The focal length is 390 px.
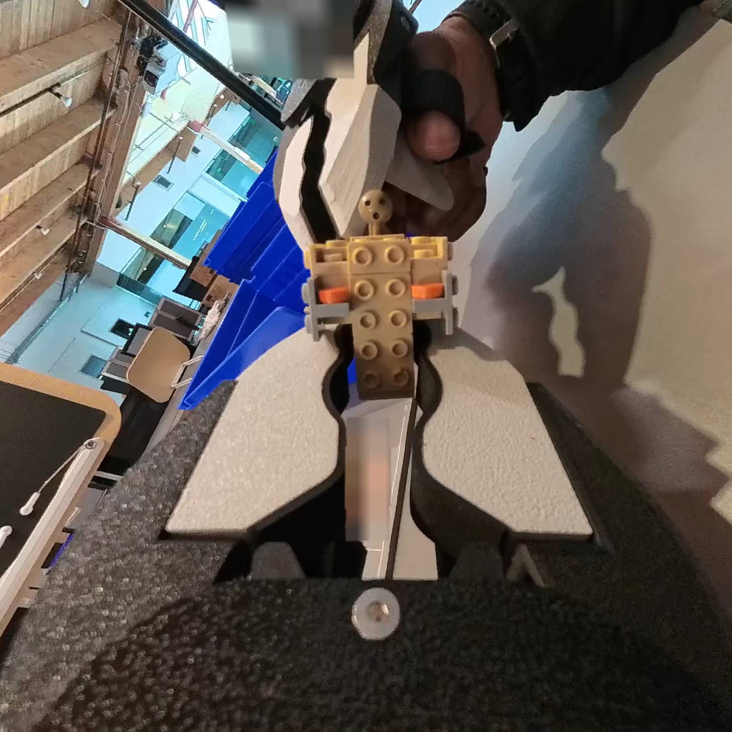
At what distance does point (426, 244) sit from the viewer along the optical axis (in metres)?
0.10

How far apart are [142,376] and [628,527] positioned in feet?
6.95

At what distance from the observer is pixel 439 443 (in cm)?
7.8

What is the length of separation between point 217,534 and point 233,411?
28 mm

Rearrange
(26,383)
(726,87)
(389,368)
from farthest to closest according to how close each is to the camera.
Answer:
(26,383), (726,87), (389,368)

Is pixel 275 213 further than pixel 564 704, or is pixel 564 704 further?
pixel 275 213

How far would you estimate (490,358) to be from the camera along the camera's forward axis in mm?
100

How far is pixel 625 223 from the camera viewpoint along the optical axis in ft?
0.62

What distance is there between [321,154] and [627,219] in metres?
0.15

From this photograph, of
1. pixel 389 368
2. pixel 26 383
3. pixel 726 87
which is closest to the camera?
pixel 389 368

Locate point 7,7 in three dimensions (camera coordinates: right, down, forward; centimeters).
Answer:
(-322.7, -324.8, 351.7)

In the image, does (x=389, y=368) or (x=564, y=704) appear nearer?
(x=564, y=704)

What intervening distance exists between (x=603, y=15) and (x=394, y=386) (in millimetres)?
248

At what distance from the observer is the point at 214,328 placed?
243.2cm

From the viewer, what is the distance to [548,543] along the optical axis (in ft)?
0.20

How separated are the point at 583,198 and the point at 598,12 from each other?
0.315 feet

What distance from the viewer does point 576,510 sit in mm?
65

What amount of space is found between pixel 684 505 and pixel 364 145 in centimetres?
15.7

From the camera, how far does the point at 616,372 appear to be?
161 millimetres

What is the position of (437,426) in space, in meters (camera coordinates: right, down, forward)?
(0.015, 0.012, 0.082)

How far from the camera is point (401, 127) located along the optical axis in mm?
153

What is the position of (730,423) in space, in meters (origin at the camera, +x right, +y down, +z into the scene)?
(0.117, 0.018, 0.122)

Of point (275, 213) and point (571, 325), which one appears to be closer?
point (571, 325)
